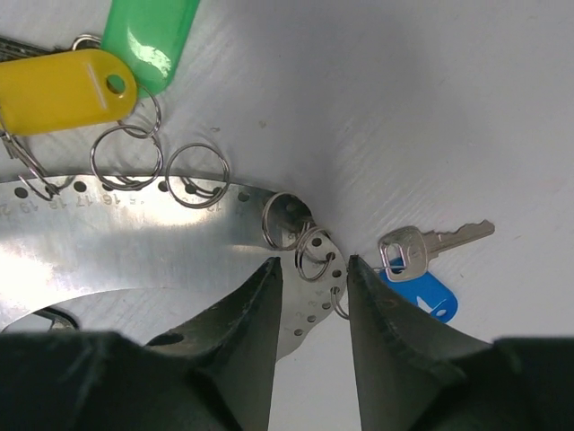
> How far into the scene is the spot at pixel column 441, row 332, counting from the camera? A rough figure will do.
Roughly 0.08 metres
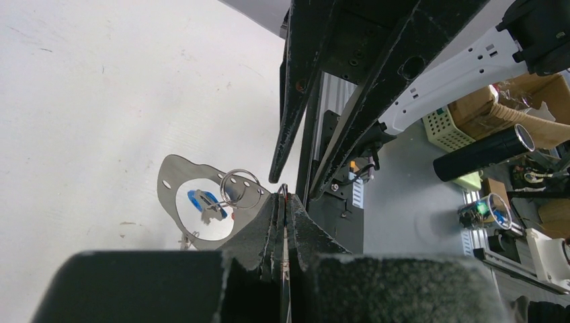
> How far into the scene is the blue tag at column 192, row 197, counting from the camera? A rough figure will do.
Roughly 0.42 metres
